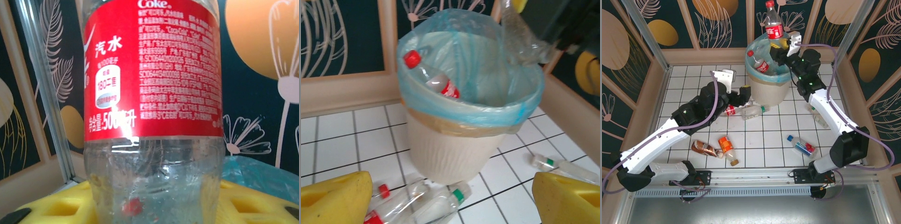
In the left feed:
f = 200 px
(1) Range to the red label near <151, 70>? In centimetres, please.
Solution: Around 6.9 cm.
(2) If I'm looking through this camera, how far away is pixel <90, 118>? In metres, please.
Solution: I'd say 0.075 m.
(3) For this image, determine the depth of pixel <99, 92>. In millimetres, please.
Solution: The depth is 73 mm.
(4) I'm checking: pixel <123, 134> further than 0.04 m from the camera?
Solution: Yes.
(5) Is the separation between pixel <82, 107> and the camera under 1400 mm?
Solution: Yes.
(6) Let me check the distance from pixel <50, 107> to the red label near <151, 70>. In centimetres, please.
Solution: Around 79.7 cm, point to point.
